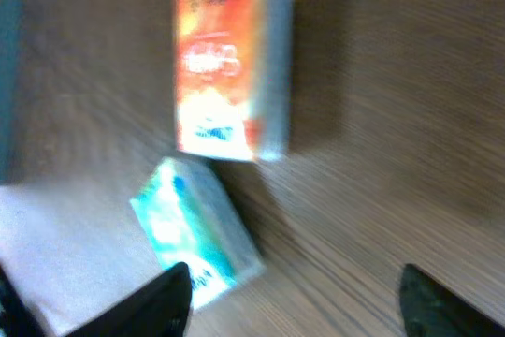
(1) Which lateral side of the orange plastic-wrapped packet seen at <233, 32>, as seen in the photo, are the fingertips on?
Solution: right
(2) Please indicate whether the green packet seen at <191, 224> is to the left or right of the robot's gripper in the image.
Solution: left
(3) Up or down: where is the orange plastic-wrapped packet seen at <233, 32> in the image relative to the green packet seen at <191, 224>?
Solution: up
